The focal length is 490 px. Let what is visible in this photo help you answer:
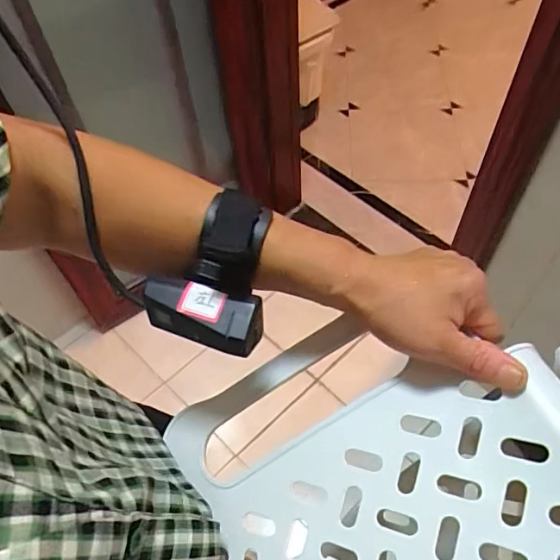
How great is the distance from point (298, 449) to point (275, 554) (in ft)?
0.215

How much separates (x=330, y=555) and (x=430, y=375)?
0.391 feet

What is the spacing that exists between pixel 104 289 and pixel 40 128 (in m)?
0.105

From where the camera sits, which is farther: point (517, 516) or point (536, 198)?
point (536, 198)

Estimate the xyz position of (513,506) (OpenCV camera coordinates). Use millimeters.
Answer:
(119, 115, 228)

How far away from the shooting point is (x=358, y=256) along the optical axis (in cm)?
28.3

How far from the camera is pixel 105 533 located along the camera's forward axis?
0.174 m

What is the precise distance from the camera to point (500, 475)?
0.238 metres

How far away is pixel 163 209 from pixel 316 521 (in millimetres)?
203

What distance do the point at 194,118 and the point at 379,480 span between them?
1.070 meters

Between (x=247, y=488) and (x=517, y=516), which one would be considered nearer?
(x=517, y=516)

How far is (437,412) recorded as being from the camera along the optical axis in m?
0.268

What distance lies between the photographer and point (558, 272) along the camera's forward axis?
2.589 ft

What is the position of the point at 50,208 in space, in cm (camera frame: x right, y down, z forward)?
(-12.9, -3.8, 28.9)

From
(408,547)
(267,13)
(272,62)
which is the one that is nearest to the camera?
(408,547)

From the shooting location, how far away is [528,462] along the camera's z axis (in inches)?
9.21

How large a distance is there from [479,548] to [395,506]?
0.047 m

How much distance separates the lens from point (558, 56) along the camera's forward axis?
618 mm

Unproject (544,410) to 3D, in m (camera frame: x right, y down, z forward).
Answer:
(0.138, 0.069, 0.242)

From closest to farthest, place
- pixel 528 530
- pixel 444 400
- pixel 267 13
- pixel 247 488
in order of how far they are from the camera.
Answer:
pixel 528 530, pixel 444 400, pixel 247 488, pixel 267 13

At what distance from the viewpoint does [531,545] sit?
0.710ft

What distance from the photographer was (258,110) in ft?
3.689
